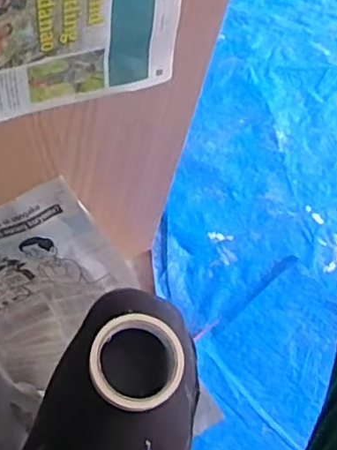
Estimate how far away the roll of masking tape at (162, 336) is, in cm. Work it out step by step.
Edges: (137, 313), (137, 411)
True size: about 10.1 cm
Size in the image = 411 - 313 = 98 px
Focal length: about 610 px
Depth = focal length * true size / size in the image = 610 * 10.1 / 98 = 62.9 cm
